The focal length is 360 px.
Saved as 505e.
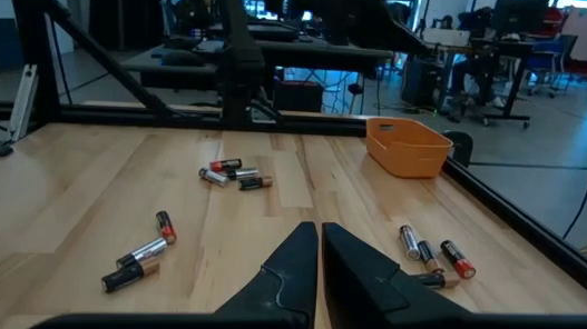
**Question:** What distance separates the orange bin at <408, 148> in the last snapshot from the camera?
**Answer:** It's about 22.1in away.

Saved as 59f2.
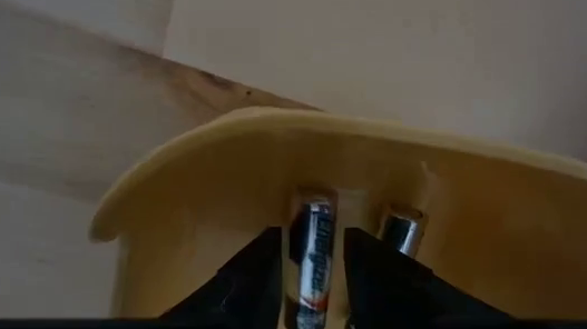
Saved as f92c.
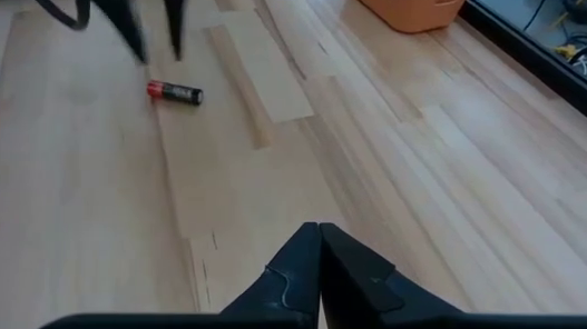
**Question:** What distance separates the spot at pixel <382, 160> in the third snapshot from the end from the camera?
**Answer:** That's 24.1in.

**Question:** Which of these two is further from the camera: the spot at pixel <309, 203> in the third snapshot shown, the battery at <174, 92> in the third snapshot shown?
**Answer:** That's the battery at <174, 92> in the third snapshot shown.

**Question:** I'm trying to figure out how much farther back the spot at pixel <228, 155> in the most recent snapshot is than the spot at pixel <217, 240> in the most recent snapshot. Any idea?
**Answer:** The spot at pixel <228, 155> in the most recent snapshot is farther by 2.0in.

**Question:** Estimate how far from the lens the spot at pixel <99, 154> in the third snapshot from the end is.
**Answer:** Somewhere near 22.2in.

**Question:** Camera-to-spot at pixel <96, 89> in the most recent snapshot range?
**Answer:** The spot at pixel <96, 89> in the most recent snapshot sits about 13.0in away.

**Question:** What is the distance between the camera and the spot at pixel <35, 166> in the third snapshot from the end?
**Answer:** Close to 19.8in.

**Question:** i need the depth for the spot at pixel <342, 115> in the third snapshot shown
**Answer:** Estimated at 13.1in.

